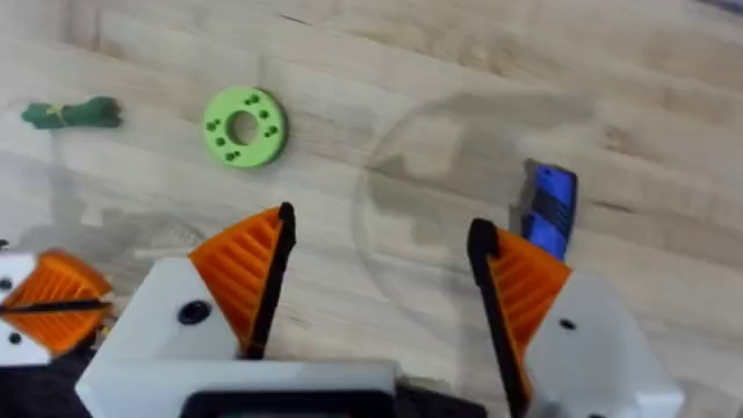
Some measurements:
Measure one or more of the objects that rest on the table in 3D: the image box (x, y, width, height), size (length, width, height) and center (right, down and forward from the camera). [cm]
- green plastic ring: [202, 87, 85, 80]; [9.1, 8.4, 2.0]; [-13.7, -8.9, 46.8] cm
- green rolled cloth: [21, 96, 101, 33]; [10.0, 3.2, 2.5]; [-33.4, -10.8, 47.8] cm

